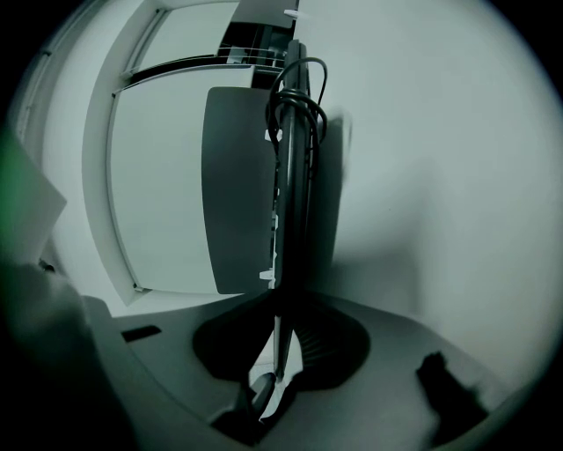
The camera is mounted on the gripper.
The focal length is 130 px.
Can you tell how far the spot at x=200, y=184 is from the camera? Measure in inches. 20.7
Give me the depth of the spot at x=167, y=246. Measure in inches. 22.6
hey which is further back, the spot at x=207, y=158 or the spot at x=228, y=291 spot at x=228, y=291
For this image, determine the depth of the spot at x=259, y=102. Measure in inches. 12.6
